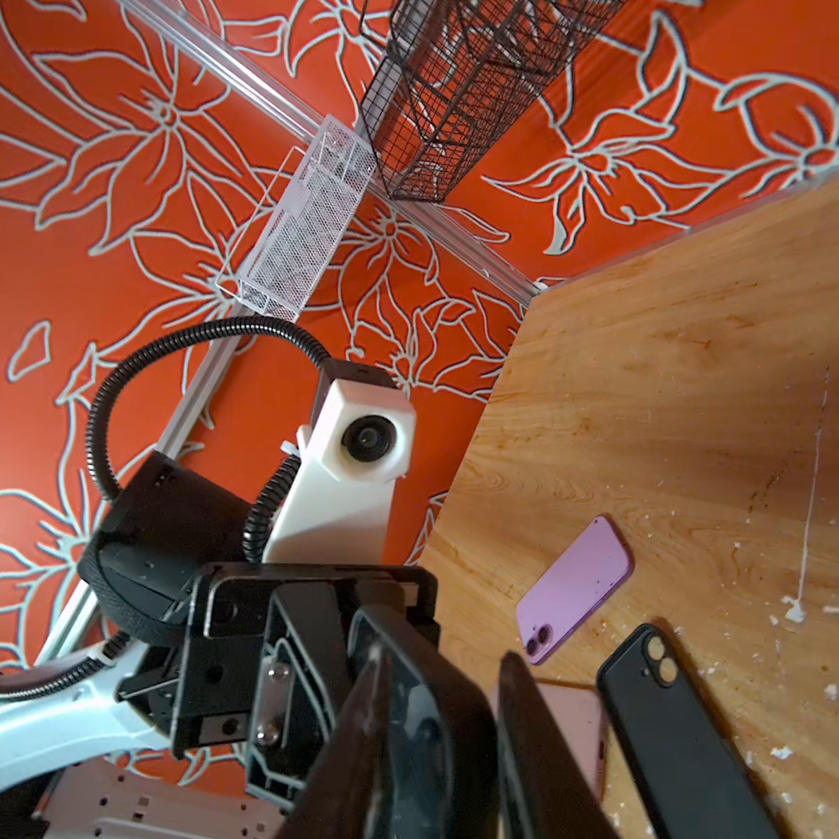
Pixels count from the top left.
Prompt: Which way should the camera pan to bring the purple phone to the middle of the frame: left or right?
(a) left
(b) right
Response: (b)

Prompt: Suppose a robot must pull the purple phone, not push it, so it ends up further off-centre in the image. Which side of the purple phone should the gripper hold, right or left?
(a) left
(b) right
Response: (b)

